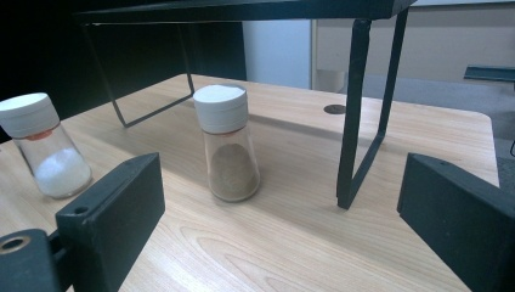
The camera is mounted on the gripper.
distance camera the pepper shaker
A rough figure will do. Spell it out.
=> Fourteen inches.
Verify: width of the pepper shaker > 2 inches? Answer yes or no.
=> Yes.
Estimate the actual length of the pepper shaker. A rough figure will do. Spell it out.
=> Seven inches.
